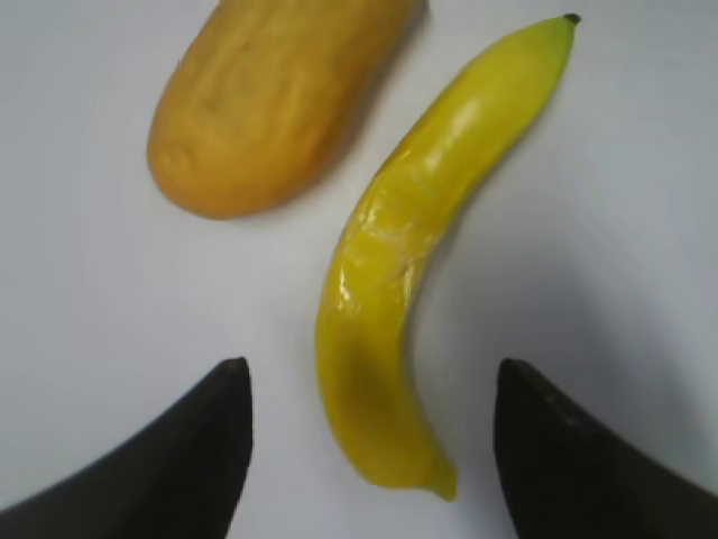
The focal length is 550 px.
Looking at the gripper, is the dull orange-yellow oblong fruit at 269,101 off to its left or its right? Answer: left
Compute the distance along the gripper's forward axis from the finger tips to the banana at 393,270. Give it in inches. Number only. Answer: 2.6
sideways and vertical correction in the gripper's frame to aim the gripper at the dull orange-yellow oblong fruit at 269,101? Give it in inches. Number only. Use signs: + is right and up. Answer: (-1.2, 2.3)
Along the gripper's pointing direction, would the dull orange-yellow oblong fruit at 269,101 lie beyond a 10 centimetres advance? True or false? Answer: False.
